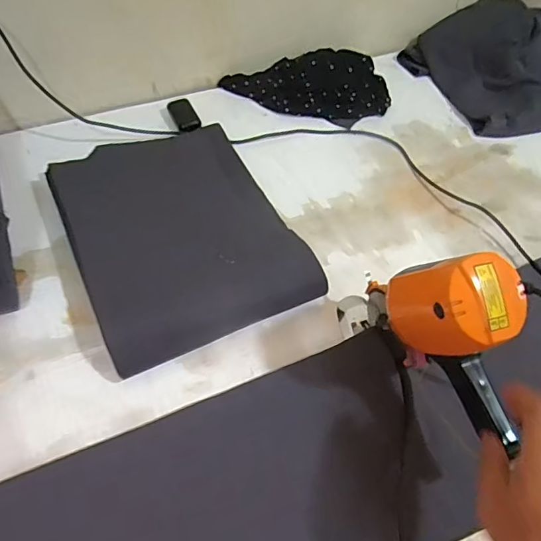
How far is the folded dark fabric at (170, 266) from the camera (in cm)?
70.3
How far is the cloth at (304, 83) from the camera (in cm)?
93.6
